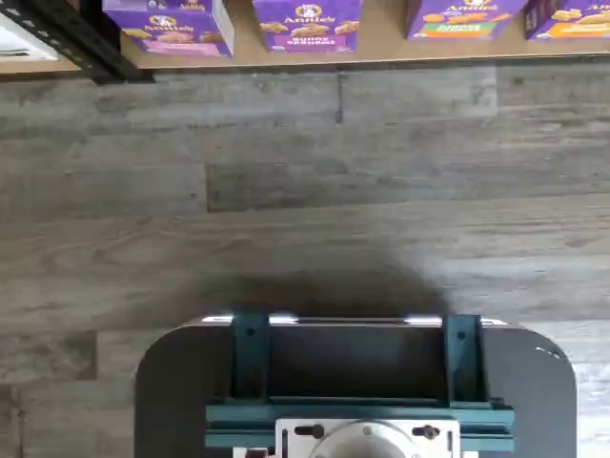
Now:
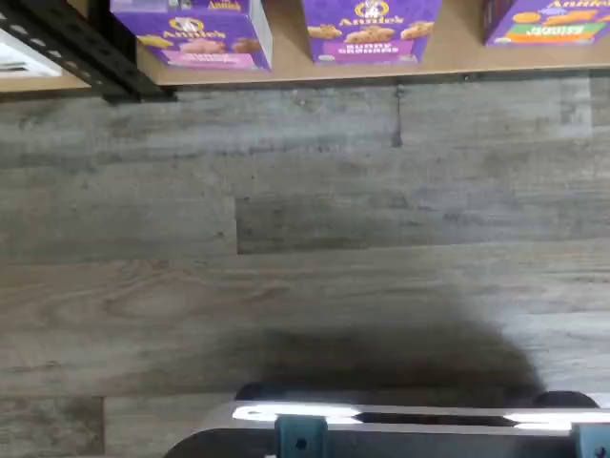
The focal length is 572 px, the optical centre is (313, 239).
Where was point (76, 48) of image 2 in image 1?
[73, 38]
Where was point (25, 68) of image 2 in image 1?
[27, 53]
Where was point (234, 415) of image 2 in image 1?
[203, 320]
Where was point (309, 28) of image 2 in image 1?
[261, 24]
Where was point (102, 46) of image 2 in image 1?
[94, 37]
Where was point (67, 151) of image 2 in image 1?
[61, 125]
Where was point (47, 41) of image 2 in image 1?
[50, 32]
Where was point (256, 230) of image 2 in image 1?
[223, 192]
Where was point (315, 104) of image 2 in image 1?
[271, 86]
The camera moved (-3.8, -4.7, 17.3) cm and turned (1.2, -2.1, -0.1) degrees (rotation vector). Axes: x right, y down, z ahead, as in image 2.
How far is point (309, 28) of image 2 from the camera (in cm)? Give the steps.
Same point in image 1: (261, 24)
Lens distortion: small
With the camera's turn undone = (261, 24) rotated by (-1.2, 2.1, 0.1) degrees = (283, 38)
Shift in x = 283 - 309 = -26 px
Pixels from centre = 283 - 313 = -30 px
Depth = (focal length · move right - pixels from centre · move ahead) / shift = (572 · (-3.8) - (-30) · 17.3) / (-26) = (-2173.6 - (-519)) / (-26) = -1654.6 / (-26) = 63.6 cm
